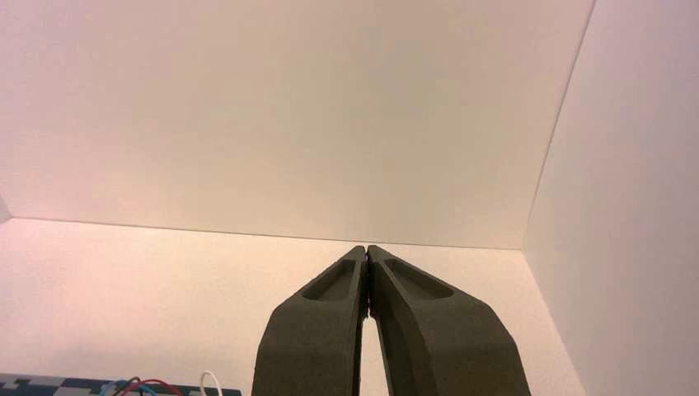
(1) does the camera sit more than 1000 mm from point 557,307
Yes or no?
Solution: No.
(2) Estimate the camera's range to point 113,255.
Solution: Roughly 682 mm.
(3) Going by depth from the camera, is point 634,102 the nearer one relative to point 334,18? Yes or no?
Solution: Yes.
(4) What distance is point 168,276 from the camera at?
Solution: Roughly 630 mm.
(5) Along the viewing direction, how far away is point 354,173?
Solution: Roughly 632 mm.
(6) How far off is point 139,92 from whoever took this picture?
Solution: Roughly 605 mm.
